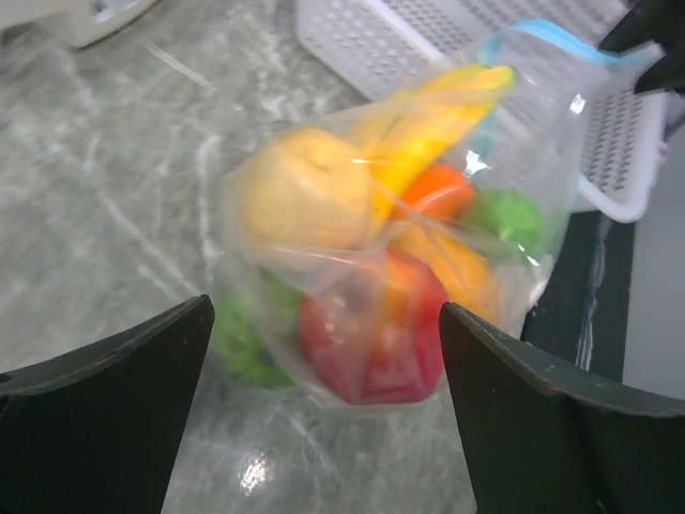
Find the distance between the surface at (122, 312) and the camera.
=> 25.3 cm.
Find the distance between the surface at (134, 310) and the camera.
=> 25.6 cm.
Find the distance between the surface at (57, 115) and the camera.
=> 27.1 cm.
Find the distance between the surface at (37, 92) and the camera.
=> 27.1 cm.
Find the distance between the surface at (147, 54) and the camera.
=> 31.0 cm.
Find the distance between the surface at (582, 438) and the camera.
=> 6.2 cm.
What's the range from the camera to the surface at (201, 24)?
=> 33.7 cm.
